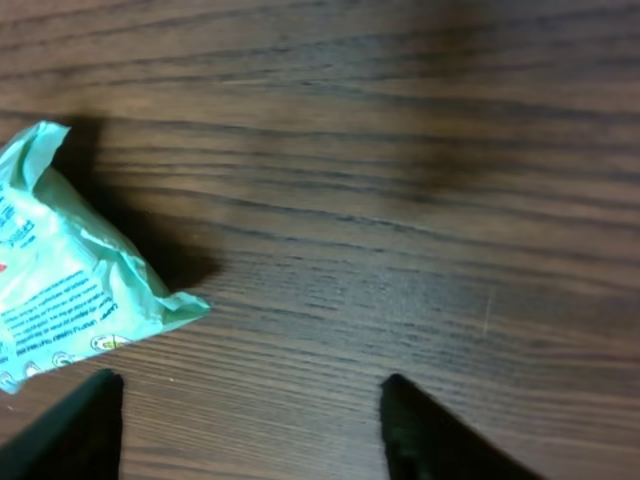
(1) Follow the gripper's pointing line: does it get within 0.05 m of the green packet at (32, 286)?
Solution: No.
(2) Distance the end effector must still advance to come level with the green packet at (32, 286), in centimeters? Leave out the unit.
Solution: 4.3
